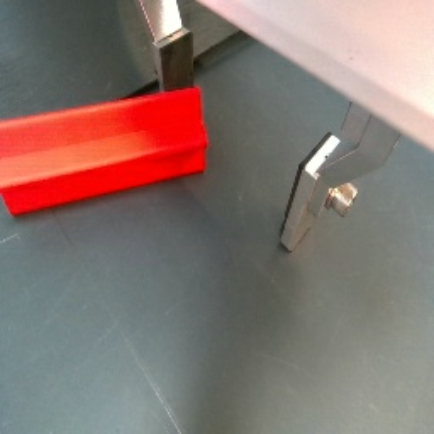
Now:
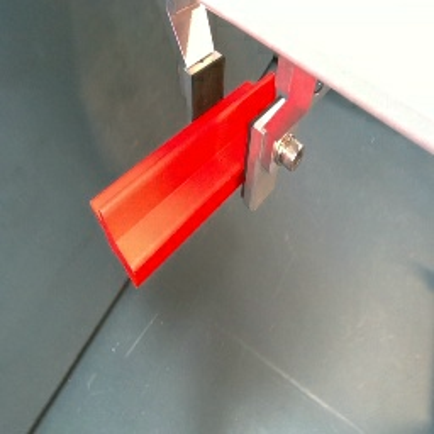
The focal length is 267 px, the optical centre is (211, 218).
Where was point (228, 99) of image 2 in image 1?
moved
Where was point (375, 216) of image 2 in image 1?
[393, 212]
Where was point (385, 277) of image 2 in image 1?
[388, 305]
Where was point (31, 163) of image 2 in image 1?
out of view
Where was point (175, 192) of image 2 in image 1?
moved
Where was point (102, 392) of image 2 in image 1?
out of view
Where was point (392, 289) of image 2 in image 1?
[396, 328]
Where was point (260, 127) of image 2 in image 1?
moved
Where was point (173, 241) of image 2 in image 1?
moved
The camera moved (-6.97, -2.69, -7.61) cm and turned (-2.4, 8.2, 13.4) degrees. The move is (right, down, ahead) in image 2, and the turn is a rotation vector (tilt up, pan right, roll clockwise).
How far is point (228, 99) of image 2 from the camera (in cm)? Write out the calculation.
In image 1: it moved, so can't triangulate
Depth by eye ≈ 13.7 cm
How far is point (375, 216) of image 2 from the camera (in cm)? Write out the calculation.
In image 1: (393, 212)
Lens distortion: small
Corrected for the turn = (393, 212) rotated by (2.4, -8.2, -13.4) degrees = (336, 167)
Parallax in y = 167 - 216 = -49 px
Pixels from centre = 167 - 218 = -51 px
Depth = (focal length · move down - pixels from centre · move ahead) / parallax = (267 · (-2.69) - (-51) · (-7.61)) / (-49) = (-718.23 - 388.11) / (-49) = -1106.34 / (-49) = 22.6 cm
